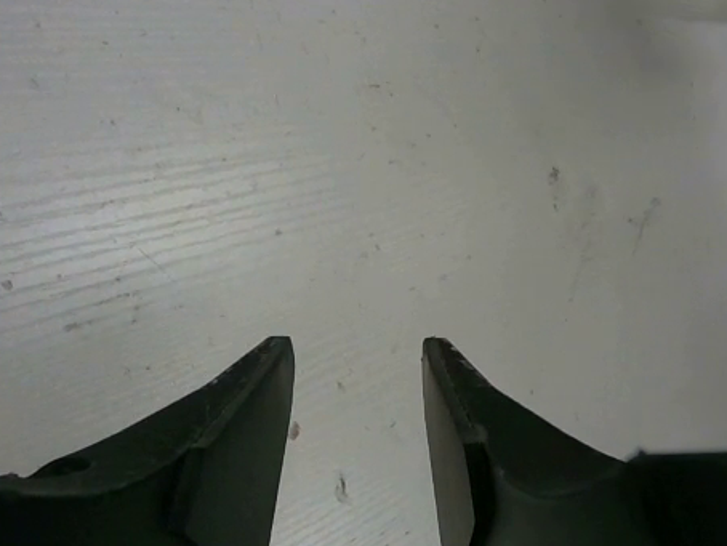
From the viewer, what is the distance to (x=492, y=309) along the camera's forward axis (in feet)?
0.922

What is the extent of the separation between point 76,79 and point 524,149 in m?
0.211

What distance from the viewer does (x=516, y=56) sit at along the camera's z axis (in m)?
0.329

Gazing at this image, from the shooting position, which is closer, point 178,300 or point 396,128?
point 178,300

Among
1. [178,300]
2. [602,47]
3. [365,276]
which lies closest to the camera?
[178,300]

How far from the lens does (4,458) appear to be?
0.537 ft

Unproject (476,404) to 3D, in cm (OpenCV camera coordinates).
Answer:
(1.8, 2.1, 9.7)

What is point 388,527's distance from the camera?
0.227 meters

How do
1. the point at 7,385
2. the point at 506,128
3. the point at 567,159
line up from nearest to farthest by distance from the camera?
the point at 7,385
the point at 506,128
the point at 567,159

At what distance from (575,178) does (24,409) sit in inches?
11.12

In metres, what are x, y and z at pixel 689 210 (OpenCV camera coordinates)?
(0.216, -0.041, 0.408)

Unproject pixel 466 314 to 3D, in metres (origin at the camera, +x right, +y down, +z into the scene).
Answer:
(0.045, 0.018, 0.272)

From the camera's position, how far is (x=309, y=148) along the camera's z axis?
0.240 metres

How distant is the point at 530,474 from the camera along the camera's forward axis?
2.67 inches

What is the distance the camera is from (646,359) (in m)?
0.346

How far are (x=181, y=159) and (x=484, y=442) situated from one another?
0.526 feet

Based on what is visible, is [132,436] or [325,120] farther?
[325,120]

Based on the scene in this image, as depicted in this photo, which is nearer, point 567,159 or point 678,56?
point 567,159

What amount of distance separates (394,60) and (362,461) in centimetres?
17.1

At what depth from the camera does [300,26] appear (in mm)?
249

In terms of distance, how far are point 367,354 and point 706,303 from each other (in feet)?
0.903

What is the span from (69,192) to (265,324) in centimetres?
7.3

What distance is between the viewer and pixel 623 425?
322 millimetres
